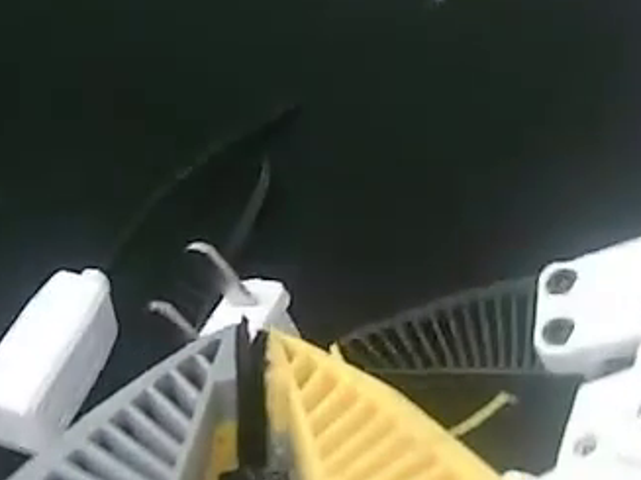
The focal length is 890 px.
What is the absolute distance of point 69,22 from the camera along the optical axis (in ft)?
1.40

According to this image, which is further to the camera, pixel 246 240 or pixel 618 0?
pixel 618 0

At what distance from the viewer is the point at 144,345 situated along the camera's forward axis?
1.008 ft

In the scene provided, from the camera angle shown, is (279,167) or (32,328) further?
(279,167)

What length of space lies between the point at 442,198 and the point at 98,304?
153 mm

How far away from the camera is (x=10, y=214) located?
1.123ft

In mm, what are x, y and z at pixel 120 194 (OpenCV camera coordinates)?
(-79, -18, 354)

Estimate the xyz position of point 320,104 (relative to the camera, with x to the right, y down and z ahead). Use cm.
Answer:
(0.0, -6.2, 40.4)

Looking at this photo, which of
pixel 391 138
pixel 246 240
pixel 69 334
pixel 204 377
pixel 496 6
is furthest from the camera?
pixel 496 6

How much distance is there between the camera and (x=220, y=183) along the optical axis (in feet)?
1.20

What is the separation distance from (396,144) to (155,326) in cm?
14.0

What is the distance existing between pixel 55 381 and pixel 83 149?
133 mm

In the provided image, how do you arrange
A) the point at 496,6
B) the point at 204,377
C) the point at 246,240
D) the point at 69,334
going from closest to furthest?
the point at 204,377, the point at 69,334, the point at 246,240, the point at 496,6

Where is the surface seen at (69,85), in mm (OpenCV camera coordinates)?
(-111, -69, 396)

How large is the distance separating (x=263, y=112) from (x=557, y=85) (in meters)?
0.15

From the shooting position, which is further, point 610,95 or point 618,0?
point 618,0

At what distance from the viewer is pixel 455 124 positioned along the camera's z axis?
0.40 m

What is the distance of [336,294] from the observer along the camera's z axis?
12.99 inches

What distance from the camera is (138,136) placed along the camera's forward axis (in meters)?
0.38

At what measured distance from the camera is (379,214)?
1.183 feet

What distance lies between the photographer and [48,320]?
0.913 ft

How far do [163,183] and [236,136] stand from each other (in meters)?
0.04

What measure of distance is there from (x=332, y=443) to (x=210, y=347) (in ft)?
0.08
